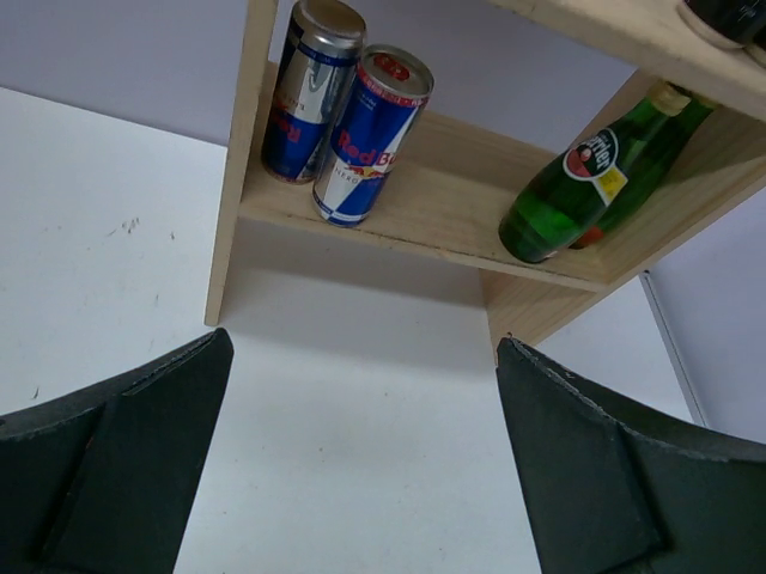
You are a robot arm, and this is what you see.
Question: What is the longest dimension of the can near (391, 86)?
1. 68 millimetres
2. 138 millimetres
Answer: 2

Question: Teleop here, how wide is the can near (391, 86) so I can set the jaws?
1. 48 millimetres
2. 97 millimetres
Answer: 1

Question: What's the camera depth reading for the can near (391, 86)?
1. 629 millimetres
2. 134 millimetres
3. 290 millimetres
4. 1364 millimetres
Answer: 3

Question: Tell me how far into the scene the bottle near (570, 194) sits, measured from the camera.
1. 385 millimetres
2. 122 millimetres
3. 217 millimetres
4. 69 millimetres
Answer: 1

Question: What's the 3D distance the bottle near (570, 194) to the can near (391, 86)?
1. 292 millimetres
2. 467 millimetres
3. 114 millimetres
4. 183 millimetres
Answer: 4

